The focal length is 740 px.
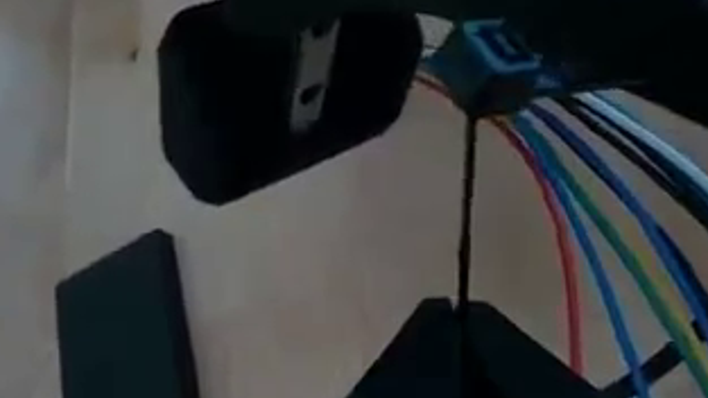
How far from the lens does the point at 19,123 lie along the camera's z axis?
35.5 centimetres

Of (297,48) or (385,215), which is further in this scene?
(385,215)

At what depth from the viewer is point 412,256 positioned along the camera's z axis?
228mm

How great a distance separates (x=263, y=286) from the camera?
251mm

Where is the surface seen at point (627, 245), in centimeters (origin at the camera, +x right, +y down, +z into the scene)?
(7.4, 1.3, 19.5)

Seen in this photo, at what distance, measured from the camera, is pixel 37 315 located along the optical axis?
0.299 m

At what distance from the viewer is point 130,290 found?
0.890 feet

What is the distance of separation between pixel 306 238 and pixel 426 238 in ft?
0.145

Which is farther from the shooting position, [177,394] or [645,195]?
[177,394]

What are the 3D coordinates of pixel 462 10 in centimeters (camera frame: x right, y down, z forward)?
(1.5, -2.6, 10.3)

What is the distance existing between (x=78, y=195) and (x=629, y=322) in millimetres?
229

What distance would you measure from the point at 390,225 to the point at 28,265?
0.550ft

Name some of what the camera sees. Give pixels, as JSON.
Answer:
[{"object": "wires", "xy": [629, 252]}]

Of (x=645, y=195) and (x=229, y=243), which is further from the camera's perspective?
(x=229, y=243)

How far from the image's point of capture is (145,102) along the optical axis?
1.036ft

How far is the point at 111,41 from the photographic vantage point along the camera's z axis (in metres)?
0.344

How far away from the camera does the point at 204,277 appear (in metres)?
0.265

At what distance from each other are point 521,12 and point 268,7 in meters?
0.047
